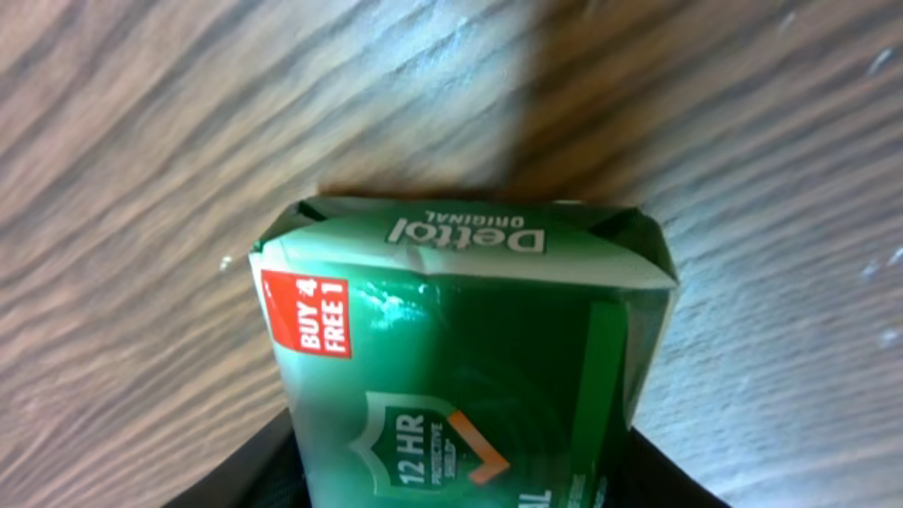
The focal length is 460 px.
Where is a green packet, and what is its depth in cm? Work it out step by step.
Pixel: (466, 315)
Opposite edges: (275, 352), (652, 352)
Size in pixels = 652 - 275 = 377 px
Physical size ≈ 5.0 cm
Distance from the camera = focal length · physical size / size in pixels = 460 · 5.0 / 377 = 6.1 cm
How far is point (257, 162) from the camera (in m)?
0.080
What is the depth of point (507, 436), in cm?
6.4
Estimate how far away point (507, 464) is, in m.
0.066
